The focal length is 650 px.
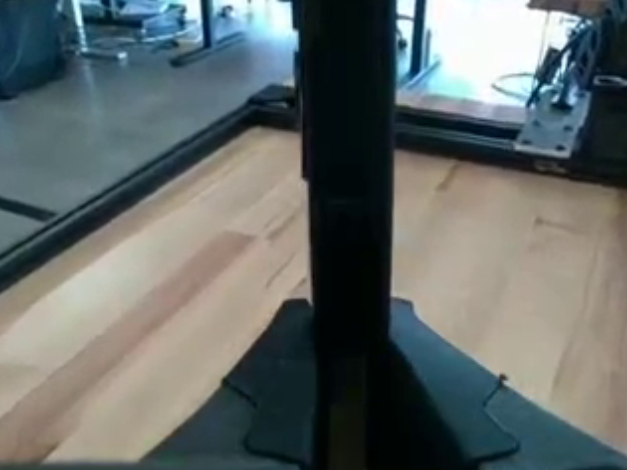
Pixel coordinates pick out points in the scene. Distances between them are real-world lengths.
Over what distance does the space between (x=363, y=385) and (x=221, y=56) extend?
406.5 cm

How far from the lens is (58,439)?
0.333 meters

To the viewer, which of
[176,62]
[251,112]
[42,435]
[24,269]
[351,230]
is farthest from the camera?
[176,62]

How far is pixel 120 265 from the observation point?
0.477 meters

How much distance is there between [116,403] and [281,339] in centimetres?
29.9

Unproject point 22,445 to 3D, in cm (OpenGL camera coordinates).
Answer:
(-15.2, -10.9, -32.9)

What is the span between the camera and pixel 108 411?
0.350 m

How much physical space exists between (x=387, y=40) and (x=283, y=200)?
490 mm

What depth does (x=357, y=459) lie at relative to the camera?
0.300 feet

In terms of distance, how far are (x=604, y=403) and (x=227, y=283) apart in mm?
247

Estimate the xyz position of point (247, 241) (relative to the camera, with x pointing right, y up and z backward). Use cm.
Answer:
(-5.2, -0.5, -50.6)

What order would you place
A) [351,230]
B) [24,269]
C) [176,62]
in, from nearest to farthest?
[351,230]
[24,269]
[176,62]

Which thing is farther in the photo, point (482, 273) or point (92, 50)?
point (92, 50)

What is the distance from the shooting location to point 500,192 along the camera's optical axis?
1.920ft

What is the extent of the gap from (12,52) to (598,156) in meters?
3.479

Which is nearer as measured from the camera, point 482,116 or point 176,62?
point 482,116

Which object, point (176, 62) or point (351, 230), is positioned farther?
point (176, 62)

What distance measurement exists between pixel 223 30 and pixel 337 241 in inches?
183.33

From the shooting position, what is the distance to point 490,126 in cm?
67.7

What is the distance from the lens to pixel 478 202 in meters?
0.567

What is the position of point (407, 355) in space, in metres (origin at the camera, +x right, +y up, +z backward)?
(0.012, -0.015, -0.083)

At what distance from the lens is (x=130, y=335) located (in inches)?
15.99

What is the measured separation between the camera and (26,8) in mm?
3393
